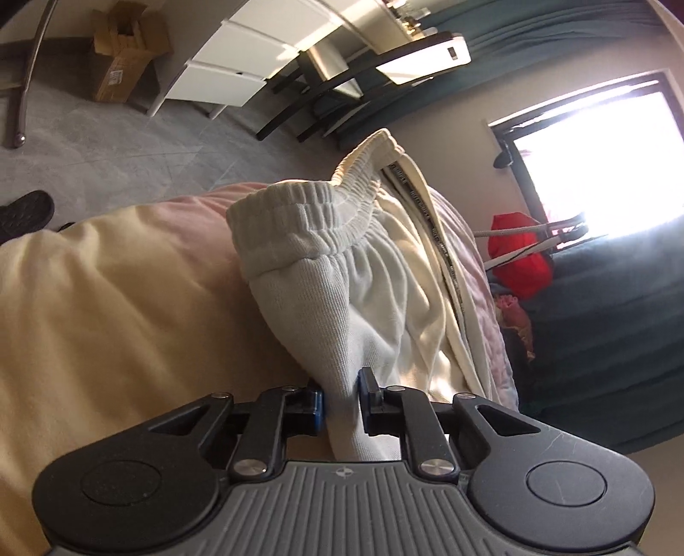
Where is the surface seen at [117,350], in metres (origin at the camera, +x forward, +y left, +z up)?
(0.122, 0.109, -0.025)

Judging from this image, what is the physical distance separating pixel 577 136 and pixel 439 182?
0.948m

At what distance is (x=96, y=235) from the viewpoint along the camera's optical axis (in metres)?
0.135

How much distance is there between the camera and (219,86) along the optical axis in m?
0.816

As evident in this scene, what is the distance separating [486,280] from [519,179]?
1215 mm

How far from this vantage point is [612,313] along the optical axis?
1343 millimetres

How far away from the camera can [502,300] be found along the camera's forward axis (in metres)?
1.473

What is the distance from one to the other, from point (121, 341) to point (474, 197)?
1.794 metres

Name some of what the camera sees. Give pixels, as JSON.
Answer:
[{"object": "white garment", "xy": [342, 274]}, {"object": "bright window", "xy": [599, 171]}, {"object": "gathered elastic band", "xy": [308, 210]}]

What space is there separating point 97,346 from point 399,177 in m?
0.362

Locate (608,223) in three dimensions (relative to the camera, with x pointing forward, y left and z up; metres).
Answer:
(1.354, -1.537, 0.445)

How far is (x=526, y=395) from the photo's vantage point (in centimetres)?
130.4

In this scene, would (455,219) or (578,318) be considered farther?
(578,318)

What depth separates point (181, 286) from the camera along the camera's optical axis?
0.157 metres

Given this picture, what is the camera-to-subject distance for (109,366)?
117mm

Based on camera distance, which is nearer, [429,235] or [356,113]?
[429,235]

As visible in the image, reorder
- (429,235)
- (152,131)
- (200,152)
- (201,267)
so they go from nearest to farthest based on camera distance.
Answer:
(201,267) → (429,235) → (152,131) → (200,152)

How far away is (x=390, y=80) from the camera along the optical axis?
45.24 inches
